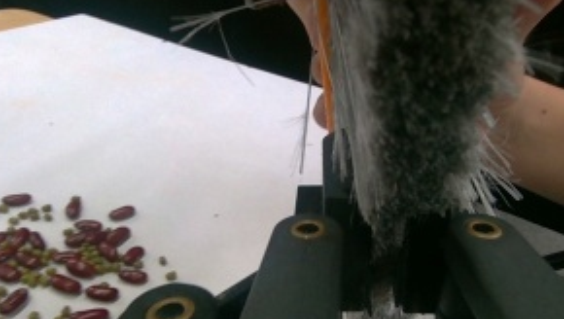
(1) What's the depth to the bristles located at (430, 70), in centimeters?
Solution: 6.0
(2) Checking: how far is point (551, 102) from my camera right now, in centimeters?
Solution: 25.1
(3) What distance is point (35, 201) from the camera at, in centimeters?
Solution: 28.5
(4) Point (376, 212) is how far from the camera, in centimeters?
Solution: 7.8
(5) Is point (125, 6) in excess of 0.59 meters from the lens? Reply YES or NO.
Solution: YES
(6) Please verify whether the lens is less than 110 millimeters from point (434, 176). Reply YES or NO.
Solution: YES
